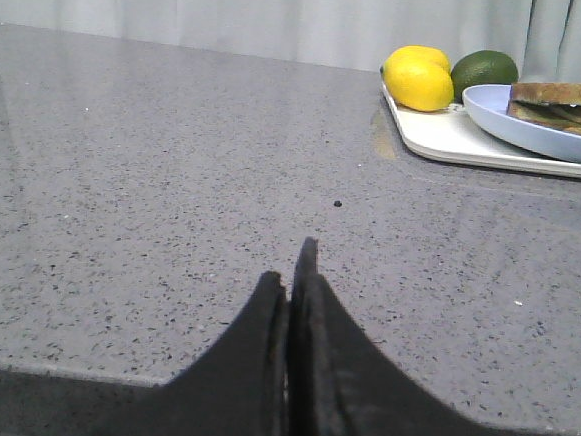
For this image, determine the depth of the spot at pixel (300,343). Somewhere near 10.4 centimetres.
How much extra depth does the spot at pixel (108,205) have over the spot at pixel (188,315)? Something like 7.9 centimetres.
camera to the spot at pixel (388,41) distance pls 72.0 centimetres or so.
